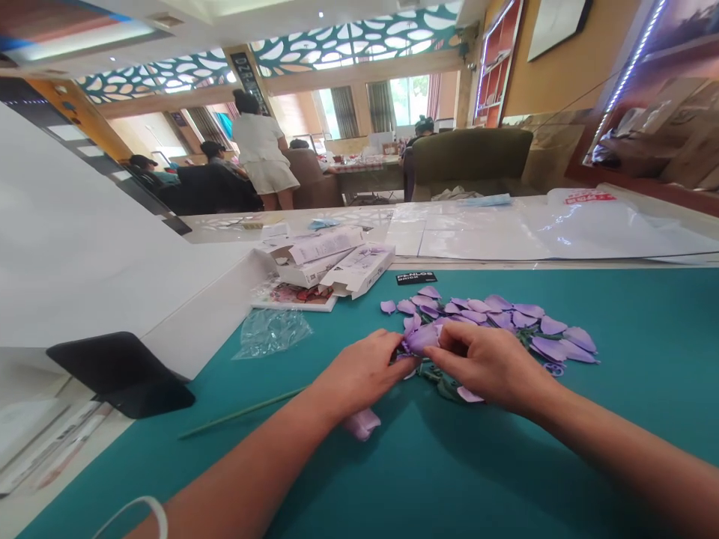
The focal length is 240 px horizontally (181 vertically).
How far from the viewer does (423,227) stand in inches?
31.48

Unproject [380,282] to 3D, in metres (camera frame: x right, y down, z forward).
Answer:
(0.053, 0.040, 0.553)

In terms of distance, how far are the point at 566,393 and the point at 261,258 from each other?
0.57 meters

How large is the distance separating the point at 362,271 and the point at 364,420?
0.33m

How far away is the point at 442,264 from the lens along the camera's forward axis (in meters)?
0.57

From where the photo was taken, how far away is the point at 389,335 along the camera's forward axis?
0.28m

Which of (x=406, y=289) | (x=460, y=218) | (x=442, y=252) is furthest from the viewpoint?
(x=460, y=218)

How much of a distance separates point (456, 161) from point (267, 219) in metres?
1.26

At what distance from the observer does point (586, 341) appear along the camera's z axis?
0.32m

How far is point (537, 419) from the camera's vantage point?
16.4 centimetres

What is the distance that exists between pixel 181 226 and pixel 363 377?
2.581ft

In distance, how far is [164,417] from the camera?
346mm

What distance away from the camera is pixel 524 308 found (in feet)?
1.30

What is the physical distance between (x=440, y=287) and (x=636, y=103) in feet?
4.31

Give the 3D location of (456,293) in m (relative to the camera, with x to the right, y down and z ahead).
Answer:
(0.200, 0.065, 0.463)

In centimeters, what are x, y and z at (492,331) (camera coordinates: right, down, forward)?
(11.8, 7.4, 19.9)

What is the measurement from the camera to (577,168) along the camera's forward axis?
1099 mm

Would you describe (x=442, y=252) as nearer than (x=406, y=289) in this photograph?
No

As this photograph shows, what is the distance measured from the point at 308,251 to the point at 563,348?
1.636 feet

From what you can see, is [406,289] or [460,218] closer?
[406,289]

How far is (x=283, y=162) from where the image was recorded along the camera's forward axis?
2318 millimetres

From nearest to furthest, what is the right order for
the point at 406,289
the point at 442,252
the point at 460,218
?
the point at 406,289 → the point at 442,252 → the point at 460,218
